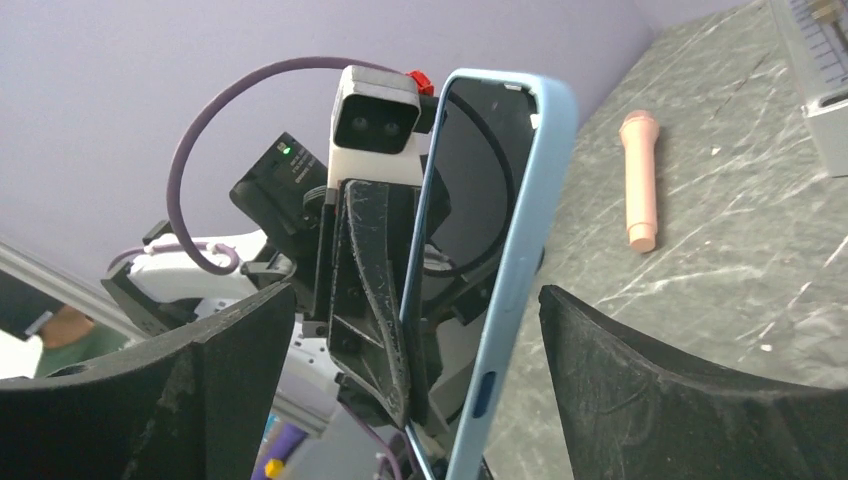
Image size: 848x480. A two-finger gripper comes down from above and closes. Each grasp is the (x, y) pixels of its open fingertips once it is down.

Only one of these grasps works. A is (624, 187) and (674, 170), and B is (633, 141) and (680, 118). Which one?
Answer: A

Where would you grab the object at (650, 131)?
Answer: [[620, 197], [677, 166]]

